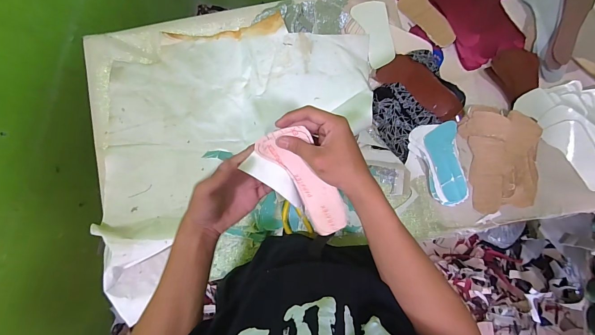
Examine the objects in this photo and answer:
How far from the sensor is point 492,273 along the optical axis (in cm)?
133.9

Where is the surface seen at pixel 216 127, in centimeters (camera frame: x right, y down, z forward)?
(-18.5, -9.1, 68.3)

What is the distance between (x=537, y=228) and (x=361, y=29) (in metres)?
1.32

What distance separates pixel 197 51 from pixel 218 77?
0.266 ft

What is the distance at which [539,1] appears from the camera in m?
0.65

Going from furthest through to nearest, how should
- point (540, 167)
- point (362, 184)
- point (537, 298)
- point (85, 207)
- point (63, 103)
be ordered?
point (537, 298) > point (85, 207) > point (63, 103) > point (540, 167) > point (362, 184)

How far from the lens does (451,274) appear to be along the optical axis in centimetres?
134.2

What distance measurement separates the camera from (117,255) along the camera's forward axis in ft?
1.90

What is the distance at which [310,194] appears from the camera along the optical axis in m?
0.42

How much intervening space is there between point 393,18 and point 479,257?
1207 millimetres

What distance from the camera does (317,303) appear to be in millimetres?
302

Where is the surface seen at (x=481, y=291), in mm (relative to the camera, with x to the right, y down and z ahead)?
(840, 568, 1341)

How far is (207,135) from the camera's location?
68.3 centimetres

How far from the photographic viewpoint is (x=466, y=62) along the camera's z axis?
26.72 inches

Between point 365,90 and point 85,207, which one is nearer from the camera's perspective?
point 365,90

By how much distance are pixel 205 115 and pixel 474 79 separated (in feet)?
2.03

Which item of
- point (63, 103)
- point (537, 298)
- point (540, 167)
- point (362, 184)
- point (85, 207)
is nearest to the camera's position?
point (362, 184)

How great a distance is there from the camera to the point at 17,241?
2.726 ft

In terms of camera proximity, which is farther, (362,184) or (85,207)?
(85,207)

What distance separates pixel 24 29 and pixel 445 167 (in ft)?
3.41

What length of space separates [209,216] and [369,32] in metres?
0.54

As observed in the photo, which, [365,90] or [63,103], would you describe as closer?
[365,90]

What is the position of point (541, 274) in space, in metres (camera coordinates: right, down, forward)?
(1.114, 0.487, 1.340)
